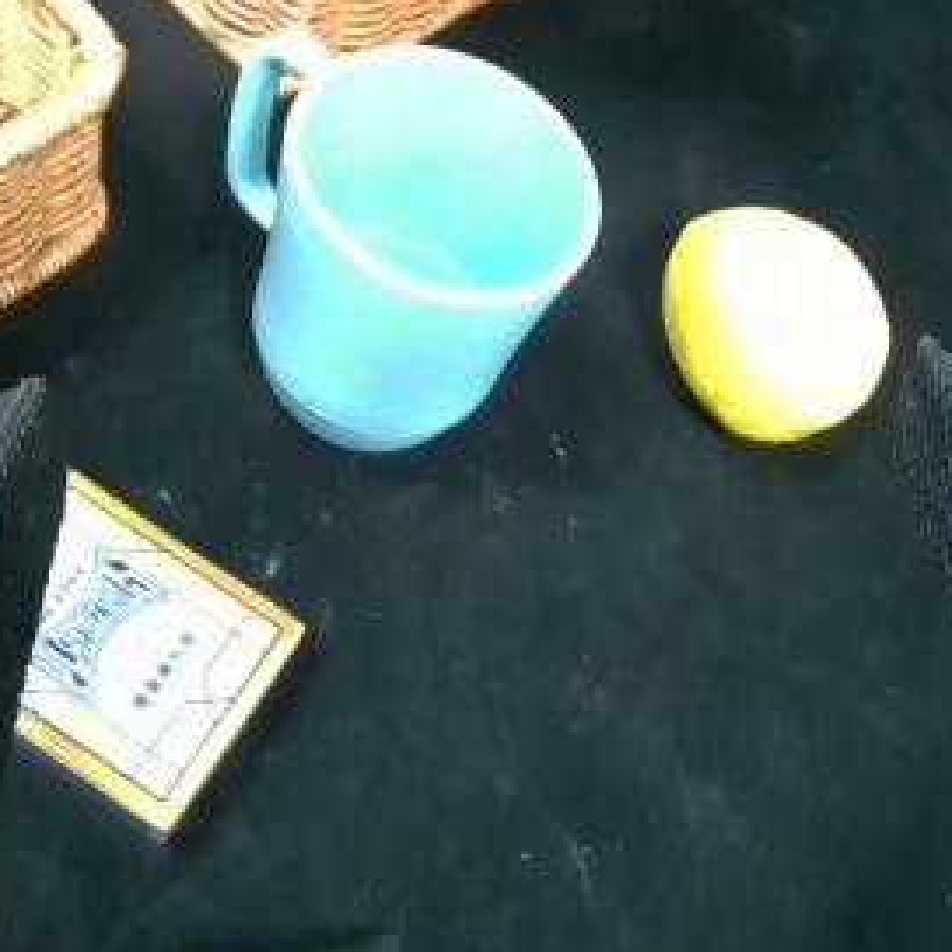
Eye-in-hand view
**Depth estimate for the yellow lemon, please. (in centimetres) Answer in JSON.**
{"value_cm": 34.5}

**Could a parallel gripper set to 3 centimetres close around the yellow lemon? Answer in JSON.**
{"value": false}

